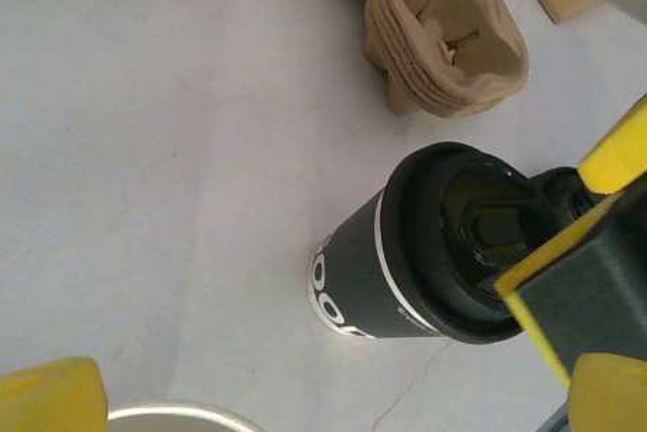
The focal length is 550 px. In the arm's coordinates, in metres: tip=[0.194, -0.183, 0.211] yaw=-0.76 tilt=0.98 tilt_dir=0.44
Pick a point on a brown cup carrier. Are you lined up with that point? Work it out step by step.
Brown cup carrier: pixel (445, 41)
Going straight down, the gripper lands at: (136, 415)
Gap right in the image: about 0.180 m
Gap up in the image: about 0.255 m
Image right, in the arm's axes = (cos(yaw), sin(yaw)) = (cos(-0.76), sin(-0.76)) = (0.725, -0.689)
Image up, in the arm's axes = (-sin(yaw), cos(yaw)) = (0.689, 0.725)
Move = gap right * image right + gap up * image up = 0.180 * (0.725, -0.689) + 0.255 * (0.689, 0.725) = (0.306, 0.061) m
New position = tip + move = (0.194, -0.183) + (0.306, 0.061) = (0.500, -0.122) m
Length of the move = sqrt(0.306^2 + 0.061^2) = 0.312 m
Lined up (within 0.02 m)? 0.312 >= 0.02, so no
